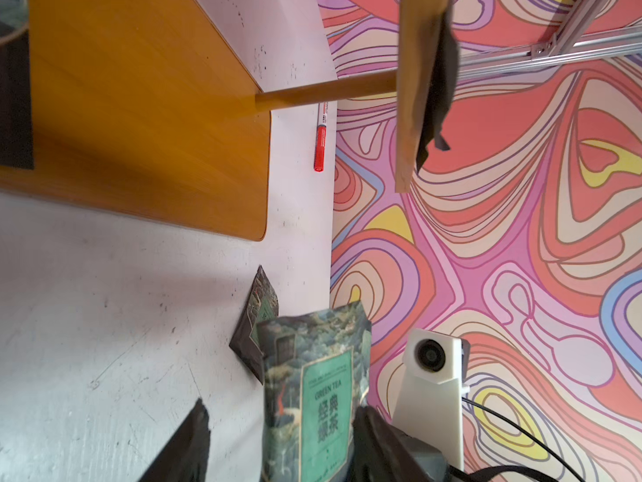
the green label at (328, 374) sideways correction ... right 0.7 inches
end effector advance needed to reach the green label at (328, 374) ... 0.8 inches
